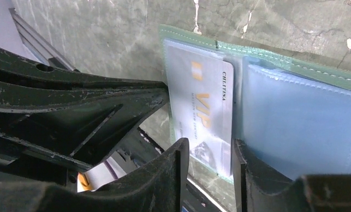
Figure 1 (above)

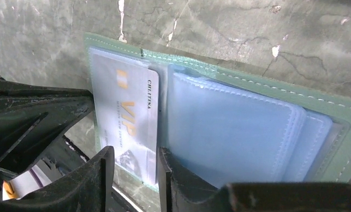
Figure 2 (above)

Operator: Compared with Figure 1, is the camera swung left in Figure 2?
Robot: no
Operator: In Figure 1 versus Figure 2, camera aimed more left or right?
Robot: left
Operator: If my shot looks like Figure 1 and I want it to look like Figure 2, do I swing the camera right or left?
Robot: right
